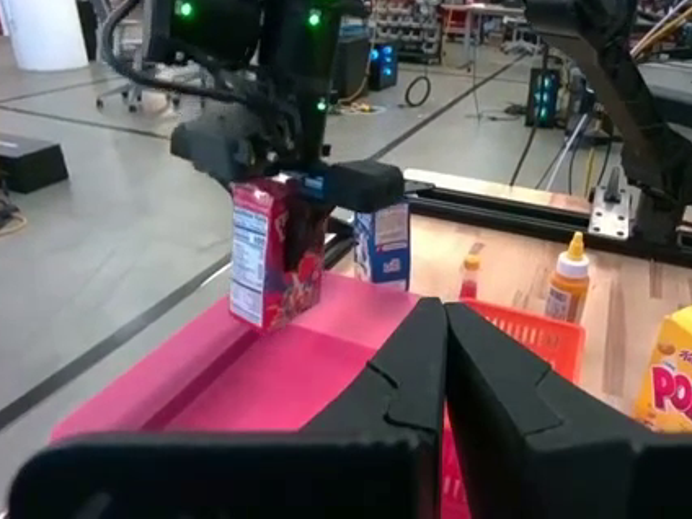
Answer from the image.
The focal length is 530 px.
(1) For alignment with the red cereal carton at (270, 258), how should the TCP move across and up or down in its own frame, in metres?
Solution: 0.109 left, then 0.106 down
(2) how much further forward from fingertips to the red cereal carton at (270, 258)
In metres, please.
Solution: 0.285
